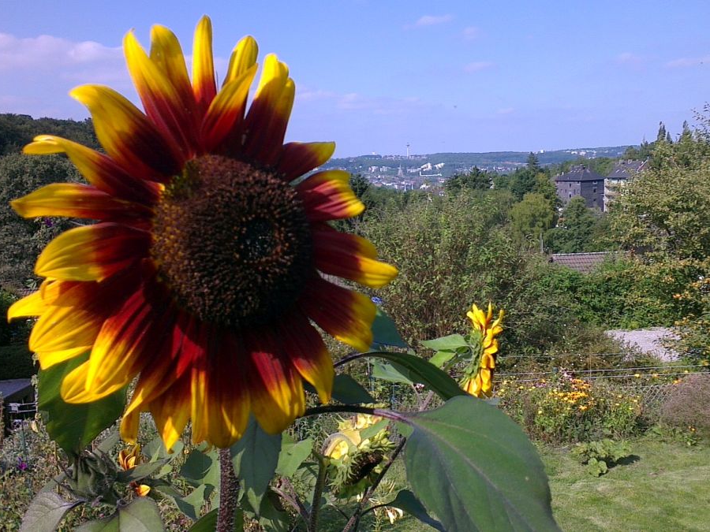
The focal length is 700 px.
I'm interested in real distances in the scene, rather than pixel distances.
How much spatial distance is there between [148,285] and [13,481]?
5.44m

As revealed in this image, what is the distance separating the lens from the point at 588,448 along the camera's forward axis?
7722 millimetres

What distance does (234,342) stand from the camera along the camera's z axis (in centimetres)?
58

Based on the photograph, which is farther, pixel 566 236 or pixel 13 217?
pixel 566 236

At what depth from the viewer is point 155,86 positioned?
0.58 meters

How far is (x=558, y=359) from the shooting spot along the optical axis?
11.8m

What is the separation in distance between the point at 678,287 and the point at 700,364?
228cm

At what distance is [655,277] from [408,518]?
873 cm

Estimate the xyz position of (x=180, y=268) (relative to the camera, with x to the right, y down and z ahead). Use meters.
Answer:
(-0.13, 0.00, 0.54)

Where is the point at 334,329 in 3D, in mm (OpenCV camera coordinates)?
(-17, 53, 590)

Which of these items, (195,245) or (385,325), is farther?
(385,325)

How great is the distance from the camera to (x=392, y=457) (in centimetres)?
99

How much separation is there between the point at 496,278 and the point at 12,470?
8.32 metres

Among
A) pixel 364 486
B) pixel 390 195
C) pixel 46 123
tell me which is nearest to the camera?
pixel 364 486

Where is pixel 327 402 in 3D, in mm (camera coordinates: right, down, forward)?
(-23, 118, 603)

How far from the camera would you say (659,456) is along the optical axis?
7849 millimetres

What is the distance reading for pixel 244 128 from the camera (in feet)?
1.95

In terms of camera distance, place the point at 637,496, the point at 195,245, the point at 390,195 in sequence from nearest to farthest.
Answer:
1. the point at 195,245
2. the point at 637,496
3. the point at 390,195

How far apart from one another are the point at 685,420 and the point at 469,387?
8.13m

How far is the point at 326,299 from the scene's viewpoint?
60cm

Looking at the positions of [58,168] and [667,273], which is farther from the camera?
[58,168]

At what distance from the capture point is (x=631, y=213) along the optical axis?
13512 millimetres

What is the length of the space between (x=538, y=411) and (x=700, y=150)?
8067 mm
